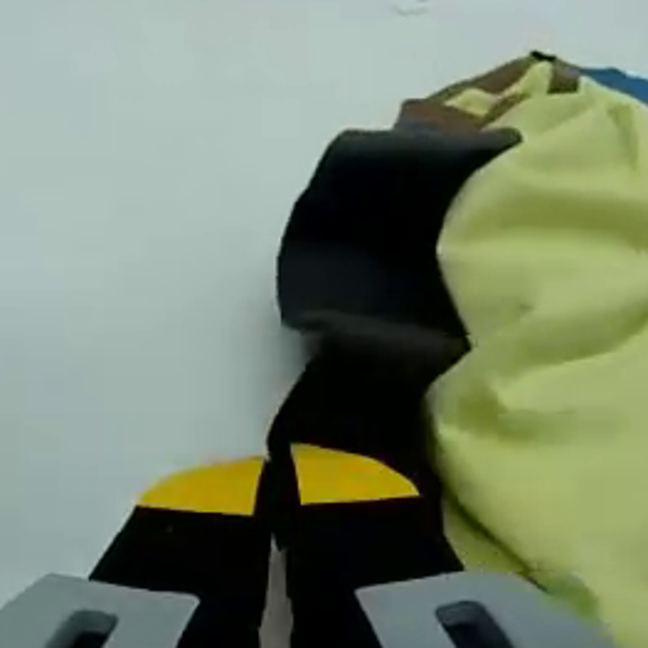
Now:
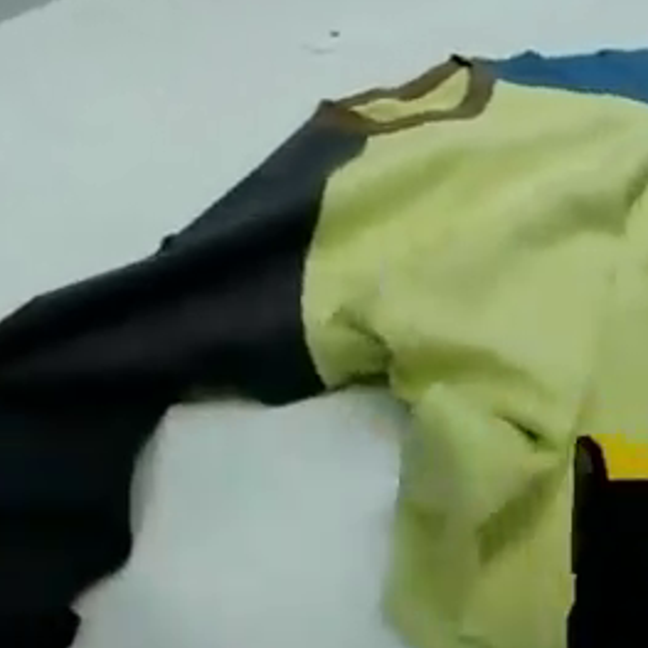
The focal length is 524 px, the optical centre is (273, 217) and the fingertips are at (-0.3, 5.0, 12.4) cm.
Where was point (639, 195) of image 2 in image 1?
out of view
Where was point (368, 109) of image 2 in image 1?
[461, 103]
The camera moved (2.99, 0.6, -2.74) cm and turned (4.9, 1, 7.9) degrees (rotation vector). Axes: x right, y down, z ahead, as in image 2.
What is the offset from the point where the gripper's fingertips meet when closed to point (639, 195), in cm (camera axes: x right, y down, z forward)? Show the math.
In image 1: out of view, so can't triangulate
Estimated depth ≈ 23.5 cm
Right of the camera ≈ 20.0 cm
Down from the camera ≈ -1.2 cm
From the fingertips = (right, down, depth) − fingertips = (20.0, -1.2, 23.5) − (-0.3, 5.0, 12.4) = (20.3, -6.2, 11.1) cm
If I closed now, would that point be between the fingertips? no
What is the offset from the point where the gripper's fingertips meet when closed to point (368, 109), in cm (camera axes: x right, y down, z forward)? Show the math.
In image 1: (461, 103)
Lens distortion: too large to triangulate
Estimated depth ≈ 32.6 cm
Right of the camera ≈ 6.1 cm
Down from the camera ≈ -6.9 cm
From the fingertips = (right, down, depth) − fingertips = (6.1, -6.9, 32.6) − (-0.3, 5.0, 12.4) = (6.4, -11.9, 20.2) cm
If I closed now, would that point be between the fingertips? no
